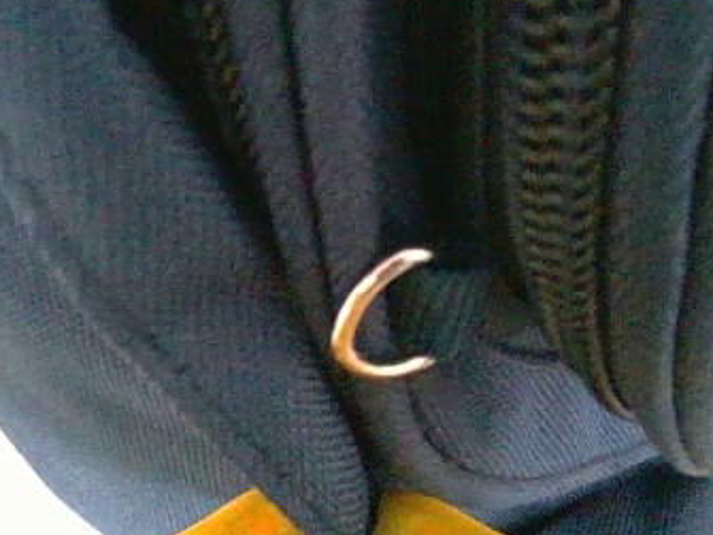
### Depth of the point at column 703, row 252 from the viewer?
Around 0.067 metres

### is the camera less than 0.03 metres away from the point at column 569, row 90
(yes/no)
No

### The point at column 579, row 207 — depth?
Around 0.067 metres

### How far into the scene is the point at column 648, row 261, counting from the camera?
Around 0.069 metres

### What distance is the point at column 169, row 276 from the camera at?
Around 0.067 metres

